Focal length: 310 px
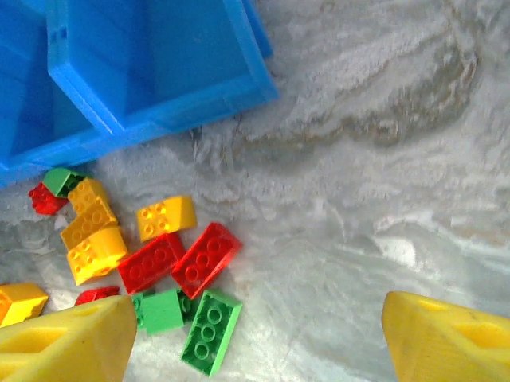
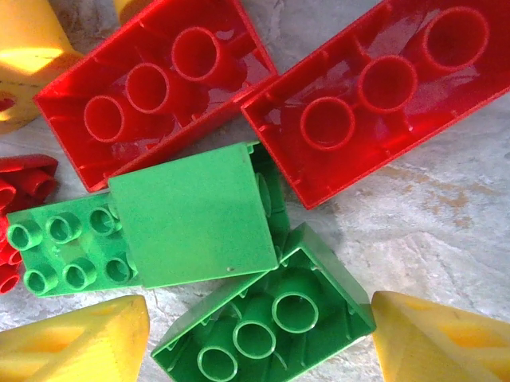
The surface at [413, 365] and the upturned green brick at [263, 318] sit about 3.9 cm from each other.
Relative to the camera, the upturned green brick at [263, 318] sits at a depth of 9.0 cm.
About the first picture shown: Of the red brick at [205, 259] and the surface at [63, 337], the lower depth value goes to the surface at [63, 337].
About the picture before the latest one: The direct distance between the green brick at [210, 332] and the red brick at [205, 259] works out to 6.3 cm.
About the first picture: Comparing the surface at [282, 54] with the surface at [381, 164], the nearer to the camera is the surface at [381, 164].
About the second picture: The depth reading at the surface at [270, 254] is 7.4 cm.
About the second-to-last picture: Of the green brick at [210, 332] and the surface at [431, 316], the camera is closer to the surface at [431, 316].
